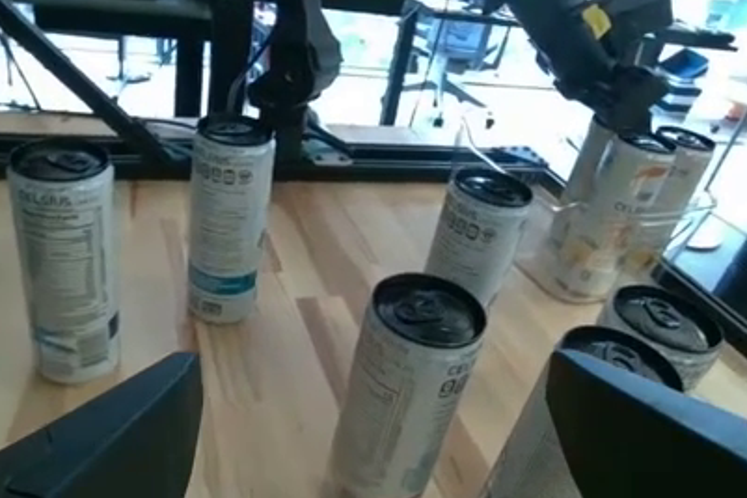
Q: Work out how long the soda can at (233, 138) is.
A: 0.157 metres
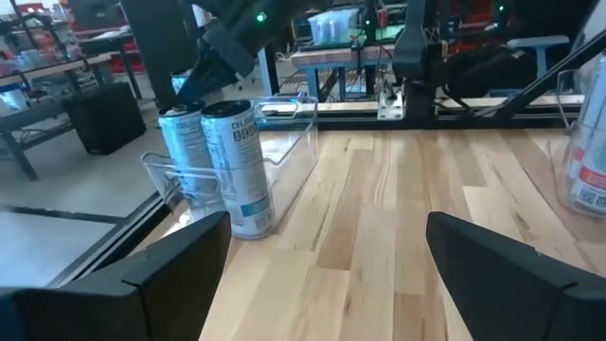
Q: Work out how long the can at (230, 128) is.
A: 0.162 metres
